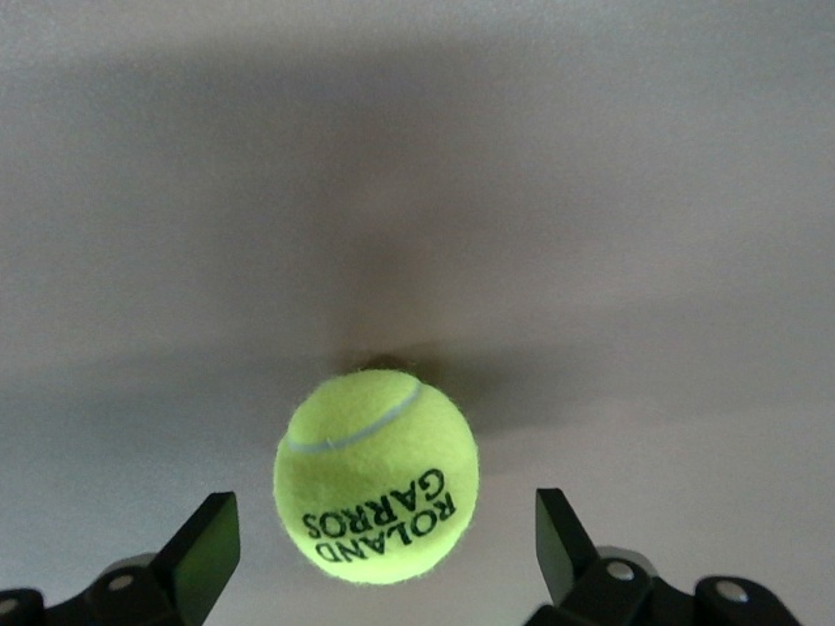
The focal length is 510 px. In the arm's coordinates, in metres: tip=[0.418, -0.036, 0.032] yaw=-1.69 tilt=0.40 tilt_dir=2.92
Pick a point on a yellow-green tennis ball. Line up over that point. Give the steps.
Yellow-green tennis ball: pixel (375, 483)
Where the gripper would land: (387, 498)
Error right in the picture ≈ 0.000 m
Error up in the picture ≈ 0.028 m
Picture right, in the arm's axes = (cos(yaw), sin(yaw)) = (cos(-1.69), sin(-1.69)) = (-0.119, -0.993)
Picture up, in the arm's axes = (-sin(yaw), cos(yaw)) = (0.993, -0.119)
Move = error right × picture right + error up × picture up = 0.000 × (-0.119, -0.993) + 0.028 × (0.993, -0.119) = (0.028, -0.003) m
Target = tip + move = (0.418, -0.036) + (0.028, -0.003) = (0.446, -0.039) m
Distance to move = √(0.028² + (-0.003)²) = 0.028 m
Lined up to begin with (within 0.02 m)? 0.028 ≥ 0.02, so no
